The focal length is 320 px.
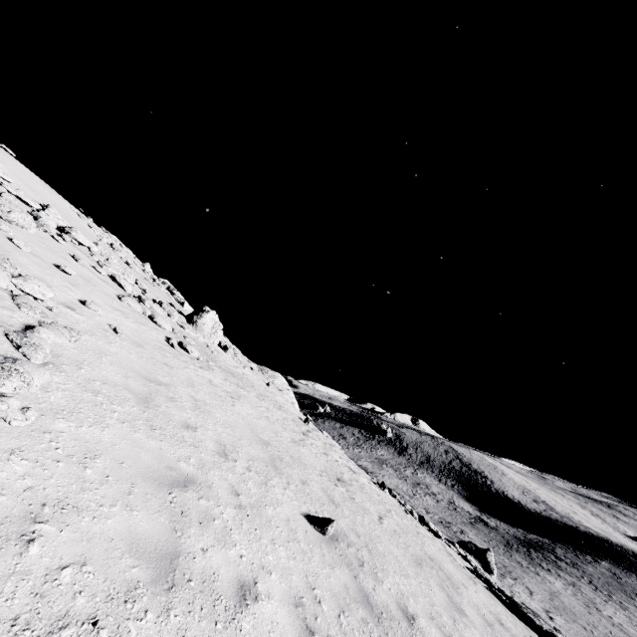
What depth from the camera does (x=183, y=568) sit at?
153 inches

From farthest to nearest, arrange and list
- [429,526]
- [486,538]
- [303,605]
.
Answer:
[486,538], [429,526], [303,605]

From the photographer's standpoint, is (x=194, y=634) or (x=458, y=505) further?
(x=458, y=505)

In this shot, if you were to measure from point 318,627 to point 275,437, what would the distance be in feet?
27.5

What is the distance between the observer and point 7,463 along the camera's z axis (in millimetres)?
3453

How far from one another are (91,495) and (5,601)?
1475 mm

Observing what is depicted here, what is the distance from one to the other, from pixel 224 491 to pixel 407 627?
428cm

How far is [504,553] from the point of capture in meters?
40.1

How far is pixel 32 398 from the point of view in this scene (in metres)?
4.61

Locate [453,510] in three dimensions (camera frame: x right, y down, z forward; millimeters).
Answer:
(25247, 35868, 59625)

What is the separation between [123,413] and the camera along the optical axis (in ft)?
19.9

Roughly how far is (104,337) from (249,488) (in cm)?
580

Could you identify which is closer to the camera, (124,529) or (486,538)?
(124,529)

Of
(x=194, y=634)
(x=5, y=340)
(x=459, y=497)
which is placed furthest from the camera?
(x=459, y=497)

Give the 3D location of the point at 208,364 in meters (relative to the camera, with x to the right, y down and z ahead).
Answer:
(-5.82, 2.45, 16.84)

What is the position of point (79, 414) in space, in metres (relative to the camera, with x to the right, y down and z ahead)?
(-3.80, 1.53, 5.06)

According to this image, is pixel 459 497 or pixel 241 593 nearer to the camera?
pixel 241 593

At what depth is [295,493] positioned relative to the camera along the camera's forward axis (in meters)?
8.51

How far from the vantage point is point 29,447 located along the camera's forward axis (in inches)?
151

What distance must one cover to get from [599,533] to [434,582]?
90732 mm

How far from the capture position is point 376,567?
7559 millimetres

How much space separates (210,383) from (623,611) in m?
50.5

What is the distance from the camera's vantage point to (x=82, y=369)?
6430mm
